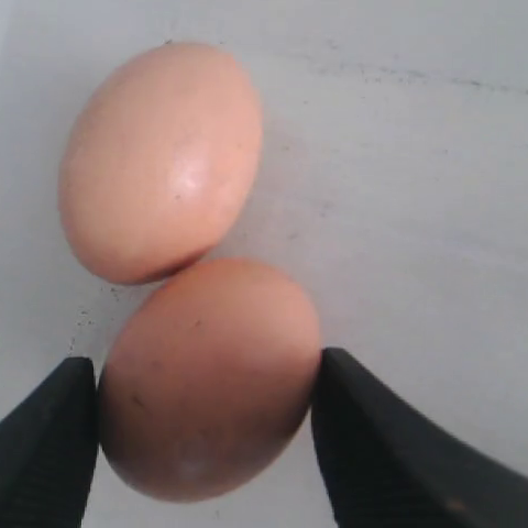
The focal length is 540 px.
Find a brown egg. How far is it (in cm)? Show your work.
Pixel: (209, 376)
Opposite edges: (137, 488), (281, 272)
Apparent span = √((281 - 137)² + (488 - 272)²) = 260 px
Physical span ≈ 5.0 cm
Distance from the camera = focal length × physical span / apparent span = 540 × 5.0 / 260 = 10.4 cm
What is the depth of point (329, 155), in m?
0.139
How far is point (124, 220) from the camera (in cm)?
10.6
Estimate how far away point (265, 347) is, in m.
0.098
